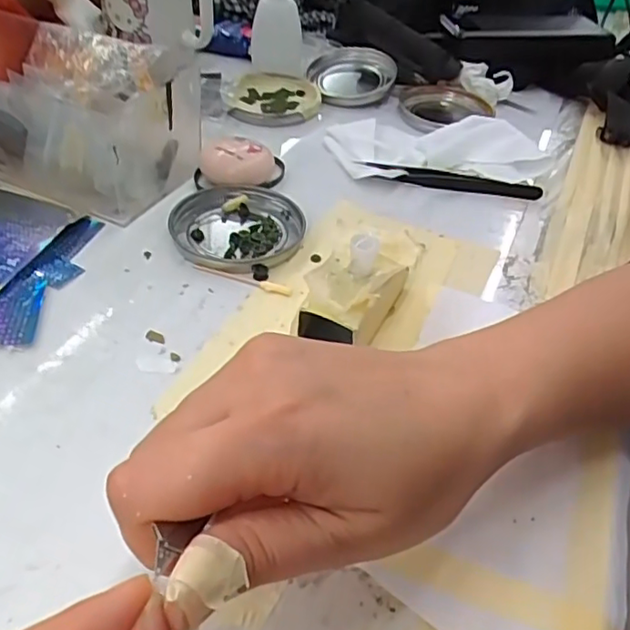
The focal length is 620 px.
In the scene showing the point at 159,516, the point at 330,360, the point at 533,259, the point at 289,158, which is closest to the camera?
the point at 159,516

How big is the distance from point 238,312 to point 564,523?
0.181 meters

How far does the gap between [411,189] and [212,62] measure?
0.863 ft

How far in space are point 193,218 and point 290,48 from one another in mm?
244

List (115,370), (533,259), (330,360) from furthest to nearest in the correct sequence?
(533,259) → (115,370) → (330,360)

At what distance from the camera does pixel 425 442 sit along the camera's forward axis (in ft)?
0.575

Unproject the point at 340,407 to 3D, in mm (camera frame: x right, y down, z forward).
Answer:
(7, 25, 170)

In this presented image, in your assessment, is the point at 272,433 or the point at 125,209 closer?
the point at 272,433

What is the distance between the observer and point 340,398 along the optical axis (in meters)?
0.172

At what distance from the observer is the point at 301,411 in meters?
0.163

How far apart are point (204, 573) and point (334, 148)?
0.367 m

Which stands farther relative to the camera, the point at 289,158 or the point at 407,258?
the point at 289,158

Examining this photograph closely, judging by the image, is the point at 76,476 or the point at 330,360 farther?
the point at 76,476

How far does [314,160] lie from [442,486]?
1.046 ft

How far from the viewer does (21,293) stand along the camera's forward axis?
0.320 m

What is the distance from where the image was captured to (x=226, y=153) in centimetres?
40.0

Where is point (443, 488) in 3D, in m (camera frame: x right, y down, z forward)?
(0.038, 0.052, 0.184)

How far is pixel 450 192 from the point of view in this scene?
43.4cm

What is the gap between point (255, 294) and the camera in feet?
1.097

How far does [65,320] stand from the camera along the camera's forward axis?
1.019 feet

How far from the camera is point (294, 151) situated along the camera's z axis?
0.454 meters

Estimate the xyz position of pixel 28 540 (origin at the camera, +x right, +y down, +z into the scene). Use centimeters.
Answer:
(-10.5, 8.3, 22.7)

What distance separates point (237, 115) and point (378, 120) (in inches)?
4.46
